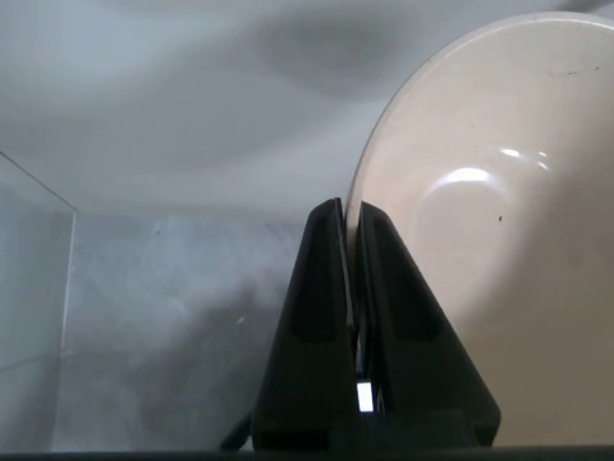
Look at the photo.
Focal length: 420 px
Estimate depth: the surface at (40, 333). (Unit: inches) The camera is 22.2 in from the surface at (40, 333).
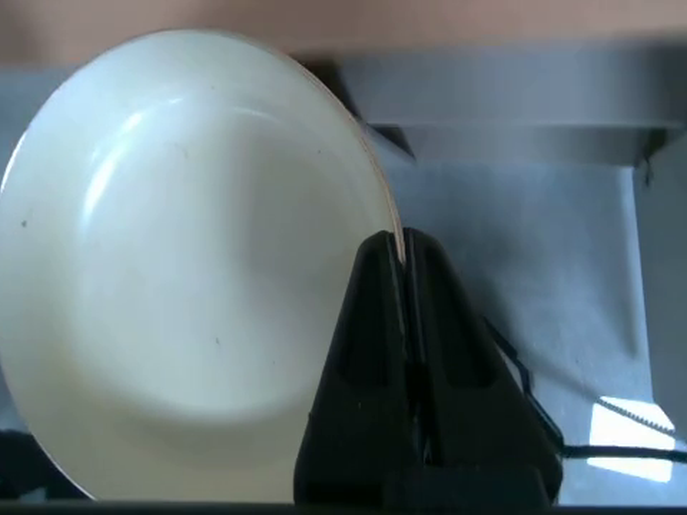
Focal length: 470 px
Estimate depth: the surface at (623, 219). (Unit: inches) The camera is 30.5 in from the surface at (623, 219).
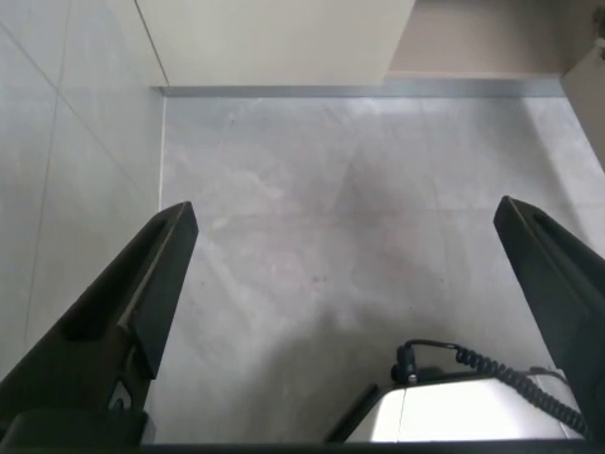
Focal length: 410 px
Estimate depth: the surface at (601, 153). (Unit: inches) The camera is 26.2 in from the surface at (601, 153).
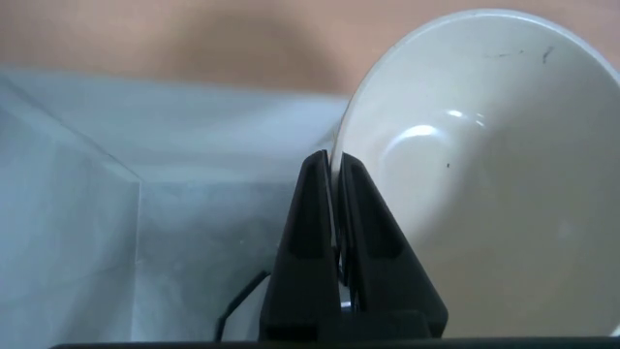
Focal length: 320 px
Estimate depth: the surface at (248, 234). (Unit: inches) The camera is 34.3 in from the surface at (248, 234).
